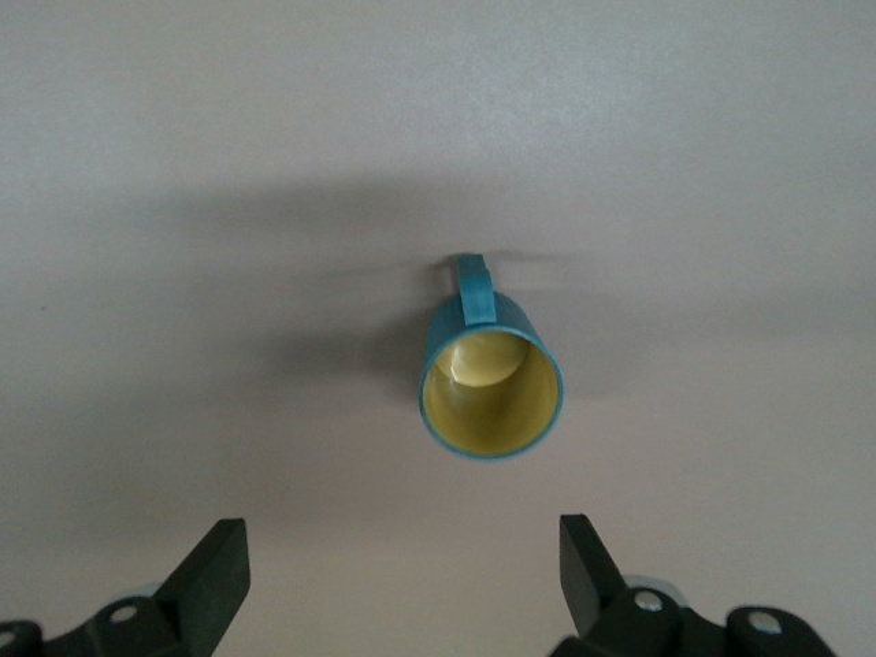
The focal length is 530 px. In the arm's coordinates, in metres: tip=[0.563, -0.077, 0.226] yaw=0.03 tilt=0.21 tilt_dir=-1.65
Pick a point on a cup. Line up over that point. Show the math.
Cup: pixel (490, 382)
Spot straight below the gripper: (428, 320)
Gap right in the image ≈ 0.045 m
Gap up in the image ≈ -0.050 m
Image right, in the arm's axes = (cos(yaw), sin(yaw)) = (cos(0.03), sin(0.03)) = (1.000, 0.030)
Image up, in the arm's axes = (-sin(yaw), cos(yaw)) = (-0.030, 1.000)
Move = gap right × image right + gap up × image up = 0.045 × (1.000, 0.030) + (-0.050) × (-0.030, 1.000) = (0.046, -0.049) m
Goal = tip + move = (0.563, -0.077) + (0.046, -0.049) = (0.609, -0.126) m
Length of the move = √(0.046² + (-0.049)²) = 0.067 m
Lined up before the move (within 0.02 m)? 0.067 ≥ 0.02, so no
